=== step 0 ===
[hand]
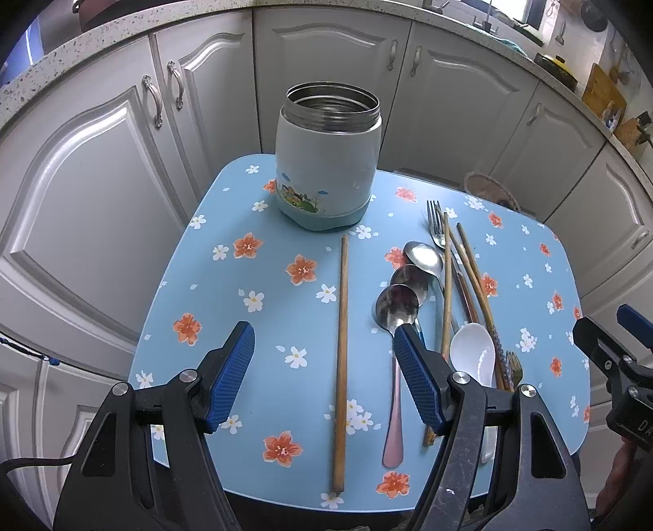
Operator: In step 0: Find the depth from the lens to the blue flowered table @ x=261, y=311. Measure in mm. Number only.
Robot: 217
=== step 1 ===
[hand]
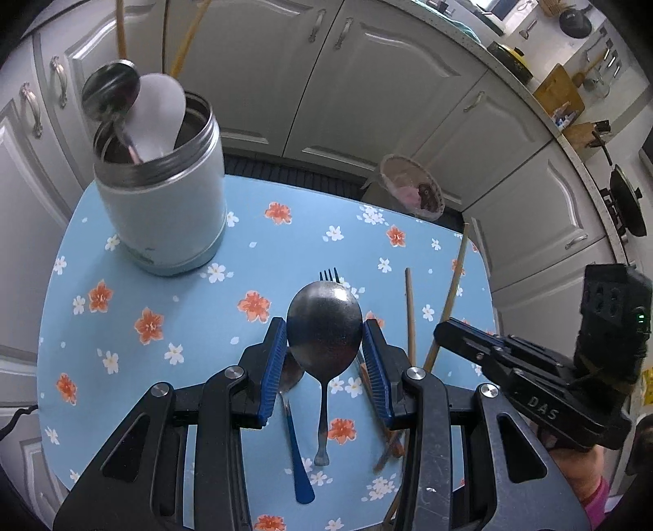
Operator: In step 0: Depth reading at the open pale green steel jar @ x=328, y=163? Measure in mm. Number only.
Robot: 191
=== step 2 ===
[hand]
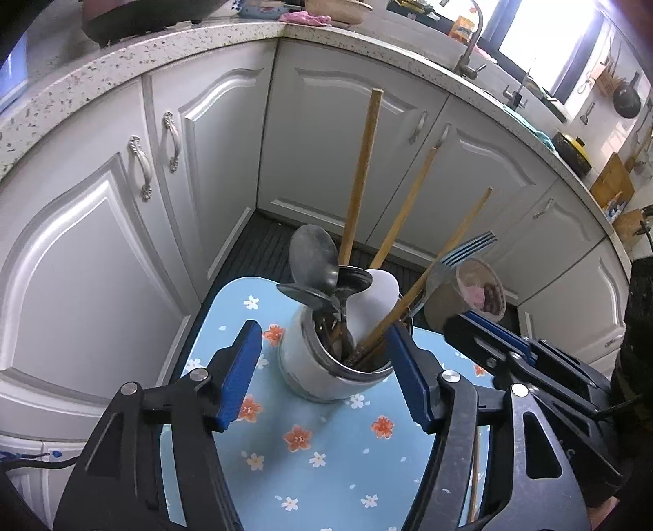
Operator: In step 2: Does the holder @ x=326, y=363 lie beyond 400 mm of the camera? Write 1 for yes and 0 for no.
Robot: 0
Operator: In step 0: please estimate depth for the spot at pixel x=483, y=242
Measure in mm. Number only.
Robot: 279
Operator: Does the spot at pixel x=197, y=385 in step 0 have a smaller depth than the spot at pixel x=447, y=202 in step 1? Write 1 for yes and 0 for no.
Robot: 1
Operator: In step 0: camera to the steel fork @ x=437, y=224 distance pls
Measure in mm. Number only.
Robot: 275
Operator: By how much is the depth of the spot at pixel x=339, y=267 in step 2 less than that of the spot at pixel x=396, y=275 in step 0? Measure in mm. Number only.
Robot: 78
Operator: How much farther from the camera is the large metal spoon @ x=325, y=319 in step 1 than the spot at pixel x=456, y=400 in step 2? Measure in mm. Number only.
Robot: 57
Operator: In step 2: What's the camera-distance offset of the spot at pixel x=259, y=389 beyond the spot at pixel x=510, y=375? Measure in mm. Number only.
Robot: 165
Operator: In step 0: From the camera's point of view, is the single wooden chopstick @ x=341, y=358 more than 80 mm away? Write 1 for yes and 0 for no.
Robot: 1
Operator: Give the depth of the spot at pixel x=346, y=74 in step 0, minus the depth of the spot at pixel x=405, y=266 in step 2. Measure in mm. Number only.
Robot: -443
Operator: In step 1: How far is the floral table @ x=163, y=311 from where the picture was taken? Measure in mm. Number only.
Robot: 186
